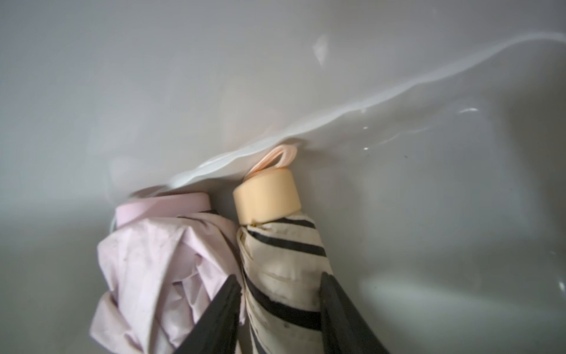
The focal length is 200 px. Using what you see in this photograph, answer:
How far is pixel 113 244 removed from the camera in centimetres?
10.9

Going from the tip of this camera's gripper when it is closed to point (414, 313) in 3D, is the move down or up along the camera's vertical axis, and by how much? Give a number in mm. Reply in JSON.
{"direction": "down", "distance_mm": 27}

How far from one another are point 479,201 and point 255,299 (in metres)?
0.130

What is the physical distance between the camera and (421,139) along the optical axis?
0.390ft

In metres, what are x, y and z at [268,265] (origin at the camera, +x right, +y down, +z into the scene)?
(-0.005, 0.038, 0.091)

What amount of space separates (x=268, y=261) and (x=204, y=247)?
3.5cm

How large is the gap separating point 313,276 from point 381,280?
0.062 meters

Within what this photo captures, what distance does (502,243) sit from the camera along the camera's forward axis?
10.7 centimetres

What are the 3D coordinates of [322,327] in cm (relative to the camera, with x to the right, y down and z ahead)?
(1.8, 6.0, 8.4)

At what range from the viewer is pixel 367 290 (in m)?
0.126

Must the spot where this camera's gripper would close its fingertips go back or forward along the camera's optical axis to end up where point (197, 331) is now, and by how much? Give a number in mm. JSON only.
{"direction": "back", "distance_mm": 32}

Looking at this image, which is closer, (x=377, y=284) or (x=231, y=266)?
(x=231, y=266)

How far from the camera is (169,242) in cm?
9.9

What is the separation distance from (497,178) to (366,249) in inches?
3.08

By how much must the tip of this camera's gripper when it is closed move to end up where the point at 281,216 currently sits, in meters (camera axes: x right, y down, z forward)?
(0.000, -0.032, 0.003)

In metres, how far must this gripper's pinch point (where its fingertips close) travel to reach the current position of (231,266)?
0.028

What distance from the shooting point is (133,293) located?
4.00 inches

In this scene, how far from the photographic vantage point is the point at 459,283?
0.113 metres

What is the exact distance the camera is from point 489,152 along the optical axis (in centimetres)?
10.9

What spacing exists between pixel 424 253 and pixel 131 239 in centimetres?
16.6

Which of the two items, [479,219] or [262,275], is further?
[479,219]

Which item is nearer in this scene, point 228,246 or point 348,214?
point 228,246

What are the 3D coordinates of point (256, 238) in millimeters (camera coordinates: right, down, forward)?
(-12, 29, 96)

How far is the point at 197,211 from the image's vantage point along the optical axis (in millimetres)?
122

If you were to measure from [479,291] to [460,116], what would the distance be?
92mm
